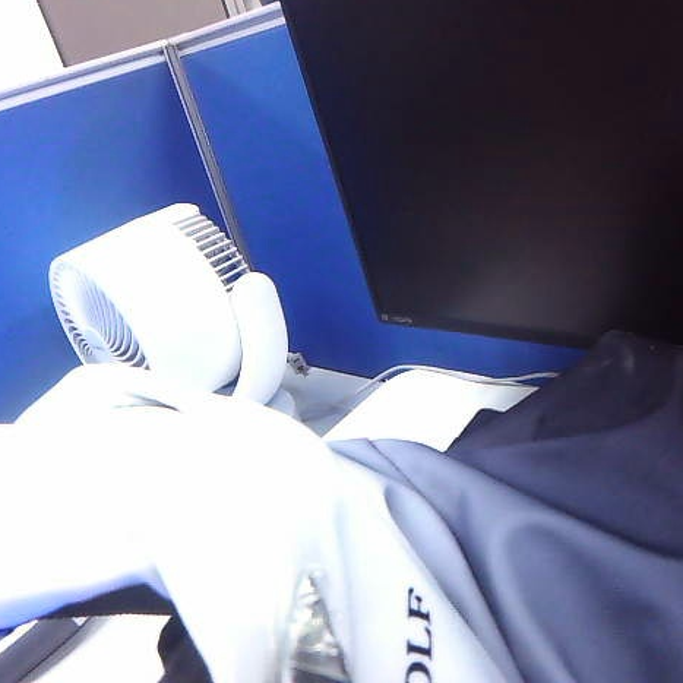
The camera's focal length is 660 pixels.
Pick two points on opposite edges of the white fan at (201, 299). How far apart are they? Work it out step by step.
Actual span: about 26.1 cm
Edge pixels: (52, 263), (283, 319)
Span in the image = sqrt((283 - 52)^2 + (319 - 263)^2) = 238 px
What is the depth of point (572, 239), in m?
0.421
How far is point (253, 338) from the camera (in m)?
0.674
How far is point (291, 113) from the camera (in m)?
0.858
